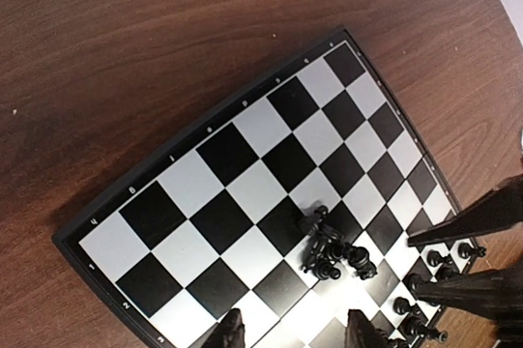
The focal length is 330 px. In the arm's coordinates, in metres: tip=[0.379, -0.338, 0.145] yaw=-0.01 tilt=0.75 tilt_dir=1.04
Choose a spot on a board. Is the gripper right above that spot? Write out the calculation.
Board: pixel (192, 238)
Where the gripper would land: (220, 271)
Gap right in the image ≈ -0.018 m
Gap up in the image ≈ 0.022 m
Image right, in the arm's axes = (cos(yaw), sin(yaw)) = (cos(-0.01), sin(-0.01)) = (1.000, -0.010)
Image up, in the arm's axes = (-sin(yaw), cos(yaw)) = (0.010, 1.000)
Move = gap right · image right + gap up · image up = -0.018 · (1.000, -0.010) + 0.022 · (0.010, 1.000) = (-0.018, 0.022) m
Target = tip + move = (0.379, -0.338) + (-0.018, 0.022) = (0.361, -0.316) m
Length of the move = √((-0.018)² + 0.022²) = 0.028 m
Lined up (within 0.02 m)? 0.028 ≥ 0.02, so no
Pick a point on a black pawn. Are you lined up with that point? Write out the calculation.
Black pawn: pixel (465, 249)
Where the gripper would land: (220, 271)
Gap right in the image ≈ 0.247 m
Gap up in the image ≈ -0.001 m
Image right, in the arm's axes = (cos(yaw), sin(yaw)) = (cos(-0.01), sin(-0.01)) = (1.000, -0.010)
Image up, in the arm's axes = (-sin(yaw), cos(yaw)) = (0.010, 1.000)
Move = gap right · image right + gap up · image up = 0.247 · (1.000, -0.010) + (-0.001) · (0.010, 1.000) = (0.247, -0.003) m
Target = tip + move = (0.379, -0.338) + (0.247, -0.003) = (0.626, -0.341) m
Length of the move = √(0.247² + (-0.003)²) = 0.247 m
Lined up (within 0.02 m)? 0.247 ≥ 0.02, so no
